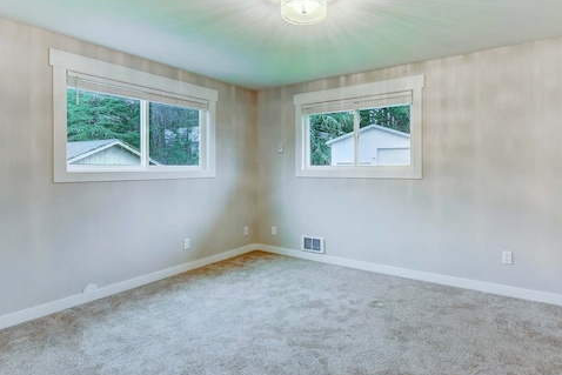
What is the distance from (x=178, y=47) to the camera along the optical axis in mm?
3263

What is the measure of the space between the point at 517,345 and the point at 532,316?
0.57 meters

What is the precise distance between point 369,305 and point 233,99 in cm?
315

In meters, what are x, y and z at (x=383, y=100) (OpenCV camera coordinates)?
(1.18, -0.99, 3.75)

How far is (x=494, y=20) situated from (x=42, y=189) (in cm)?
382

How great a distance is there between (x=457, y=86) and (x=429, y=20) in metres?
1.03

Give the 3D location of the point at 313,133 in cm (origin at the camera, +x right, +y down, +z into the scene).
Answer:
(45, -72, 452)

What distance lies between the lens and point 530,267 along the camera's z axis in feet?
9.36

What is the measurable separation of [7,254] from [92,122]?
128 centimetres

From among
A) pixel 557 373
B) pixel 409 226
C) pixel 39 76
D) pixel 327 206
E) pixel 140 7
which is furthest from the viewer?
pixel 327 206

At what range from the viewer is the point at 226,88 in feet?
15.0

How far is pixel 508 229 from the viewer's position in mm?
2968

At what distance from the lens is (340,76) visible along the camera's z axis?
411cm

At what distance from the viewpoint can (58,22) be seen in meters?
2.82

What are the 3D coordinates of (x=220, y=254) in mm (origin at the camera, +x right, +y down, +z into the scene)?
(-759, 871, 4559)

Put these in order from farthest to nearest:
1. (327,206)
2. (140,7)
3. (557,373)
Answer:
1. (327,206)
2. (140,7)
3. (557,373)

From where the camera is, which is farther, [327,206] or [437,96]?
[327,206]

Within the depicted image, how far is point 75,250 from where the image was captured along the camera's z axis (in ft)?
10.6

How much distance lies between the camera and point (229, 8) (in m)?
2.43

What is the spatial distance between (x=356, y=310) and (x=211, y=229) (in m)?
2.27

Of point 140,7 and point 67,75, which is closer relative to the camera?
point 140,7

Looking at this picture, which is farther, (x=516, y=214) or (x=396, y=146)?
(x=396, y=146)

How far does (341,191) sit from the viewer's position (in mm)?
4175
